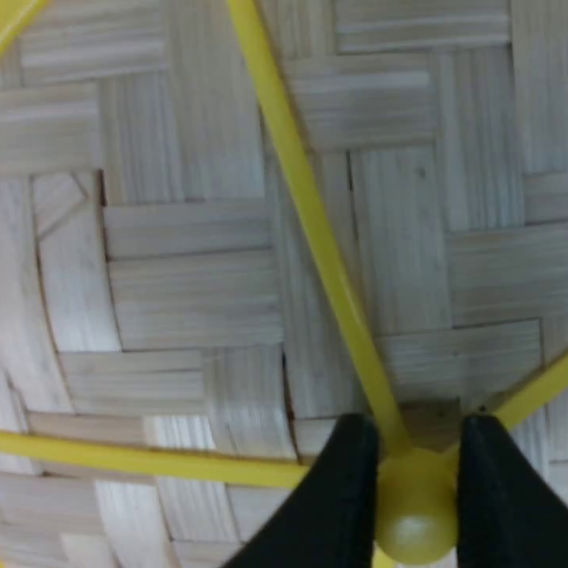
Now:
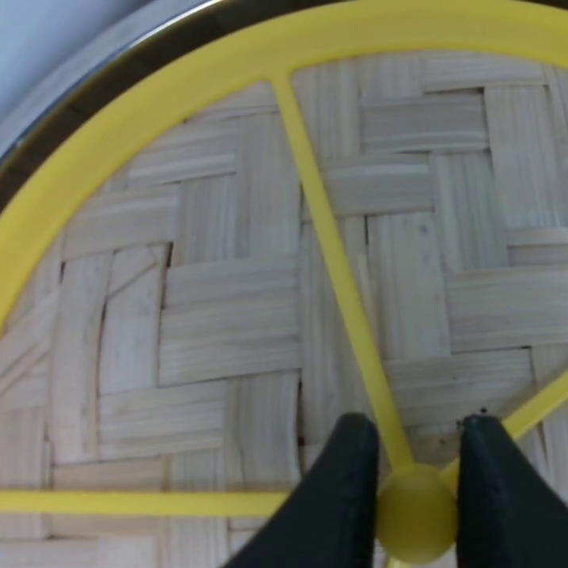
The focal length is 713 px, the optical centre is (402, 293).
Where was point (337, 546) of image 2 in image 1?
on the gripper
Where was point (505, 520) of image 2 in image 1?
on the gripper
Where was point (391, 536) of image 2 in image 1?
moved
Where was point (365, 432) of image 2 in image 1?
on the gripper
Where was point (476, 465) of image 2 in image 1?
on the gripper
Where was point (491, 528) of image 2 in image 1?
on the gripper
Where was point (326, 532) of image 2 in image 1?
on the gripper
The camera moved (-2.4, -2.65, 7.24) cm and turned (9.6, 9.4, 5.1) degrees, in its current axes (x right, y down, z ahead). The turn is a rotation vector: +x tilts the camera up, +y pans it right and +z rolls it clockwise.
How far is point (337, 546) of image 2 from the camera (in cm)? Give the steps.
In image 1: it moves with the camera, so can't triangulate
Estimated depth ≈ 7.8 cm
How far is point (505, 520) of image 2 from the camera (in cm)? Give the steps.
In image 1: it moves with the camera, so can't triangulate
Estimated depth ≈ 8.4 cm
